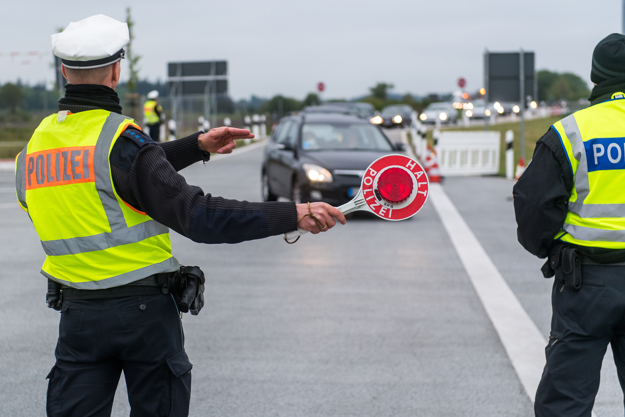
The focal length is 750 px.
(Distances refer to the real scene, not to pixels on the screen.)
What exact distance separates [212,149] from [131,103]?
93.1 ft

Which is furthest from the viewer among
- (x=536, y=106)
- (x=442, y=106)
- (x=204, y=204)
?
(x=442, y=106)

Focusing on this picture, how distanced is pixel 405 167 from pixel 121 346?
115 cm

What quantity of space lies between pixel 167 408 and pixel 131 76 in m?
33.5

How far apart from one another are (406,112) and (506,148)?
86.6 ft

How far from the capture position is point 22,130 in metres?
32.2

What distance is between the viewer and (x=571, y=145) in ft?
9.72

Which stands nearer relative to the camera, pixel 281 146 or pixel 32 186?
pixel 32 186

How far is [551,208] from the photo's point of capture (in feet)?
9.84

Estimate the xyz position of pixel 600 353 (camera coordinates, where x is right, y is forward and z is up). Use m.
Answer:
(1.13, 2.95, -0.57)

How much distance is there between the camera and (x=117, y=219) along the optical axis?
99.8 inches

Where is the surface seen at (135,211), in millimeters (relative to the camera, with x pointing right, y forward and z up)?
(-603, 2566, -12)

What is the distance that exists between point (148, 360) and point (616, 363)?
1856mm

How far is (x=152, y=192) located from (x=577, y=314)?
1.70m

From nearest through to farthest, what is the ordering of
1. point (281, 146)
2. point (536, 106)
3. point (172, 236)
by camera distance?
1. point (172, 236)
2. point (281, 146)
3. point (536, 106)

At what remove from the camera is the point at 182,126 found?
35.5 meters

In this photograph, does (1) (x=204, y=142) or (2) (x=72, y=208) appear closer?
(2) (x=72, y=208)

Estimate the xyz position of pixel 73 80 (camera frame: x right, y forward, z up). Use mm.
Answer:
(-825, 2599, 441)

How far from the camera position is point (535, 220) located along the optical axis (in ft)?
9.95

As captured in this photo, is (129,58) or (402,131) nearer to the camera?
(129,58)

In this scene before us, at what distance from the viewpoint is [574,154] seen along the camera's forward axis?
2955 mm

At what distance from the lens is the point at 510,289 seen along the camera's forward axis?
273 inches

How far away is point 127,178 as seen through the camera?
2.45m
